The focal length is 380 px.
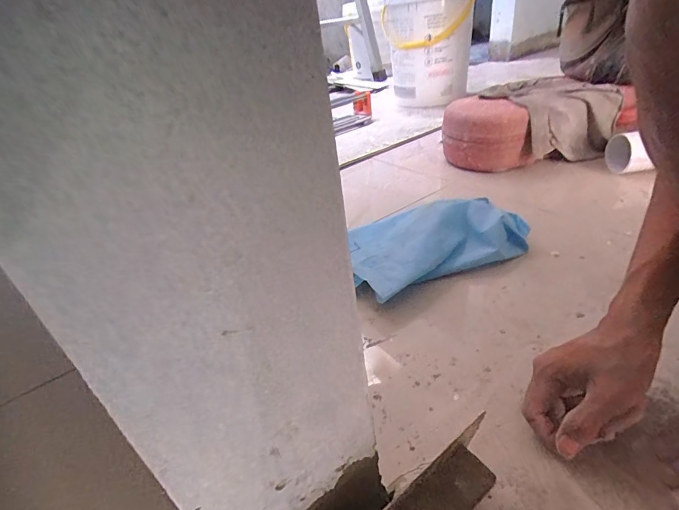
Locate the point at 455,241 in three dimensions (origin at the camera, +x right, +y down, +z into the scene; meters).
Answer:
(0.168, -0.019, 0.551)

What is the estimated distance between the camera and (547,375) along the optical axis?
33.4 centimetres

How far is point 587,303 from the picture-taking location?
1.562 ft

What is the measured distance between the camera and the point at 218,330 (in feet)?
0.507

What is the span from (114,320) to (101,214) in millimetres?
37

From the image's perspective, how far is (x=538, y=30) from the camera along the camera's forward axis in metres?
1.895

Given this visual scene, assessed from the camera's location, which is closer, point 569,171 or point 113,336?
point 113,336

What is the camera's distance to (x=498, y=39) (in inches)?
72.67

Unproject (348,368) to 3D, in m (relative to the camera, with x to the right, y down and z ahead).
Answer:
(0.005, 0.065, 0.218)

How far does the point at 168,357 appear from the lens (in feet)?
0.476

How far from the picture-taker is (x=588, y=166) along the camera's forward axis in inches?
31.92

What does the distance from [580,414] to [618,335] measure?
7.5 cm

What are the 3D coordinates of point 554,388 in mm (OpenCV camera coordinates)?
(189, 117, 334)

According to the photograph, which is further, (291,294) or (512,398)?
(512,398)

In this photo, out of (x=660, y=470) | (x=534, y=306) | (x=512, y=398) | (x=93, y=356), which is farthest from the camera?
(x=534, y=306)

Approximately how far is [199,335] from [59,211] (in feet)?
0.216

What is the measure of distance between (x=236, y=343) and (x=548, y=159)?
0.854 metres

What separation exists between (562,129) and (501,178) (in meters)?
0.149

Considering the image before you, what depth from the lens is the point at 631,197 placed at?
26.62 inches

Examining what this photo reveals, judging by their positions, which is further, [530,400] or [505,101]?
[505,101]

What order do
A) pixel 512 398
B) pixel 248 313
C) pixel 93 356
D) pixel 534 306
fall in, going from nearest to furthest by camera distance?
pixel 93 356 → pixel 248 313 → pixel 512 398 → pixel 534 306

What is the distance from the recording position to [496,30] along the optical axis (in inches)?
73.03

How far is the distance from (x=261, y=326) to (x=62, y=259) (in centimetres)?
7.9
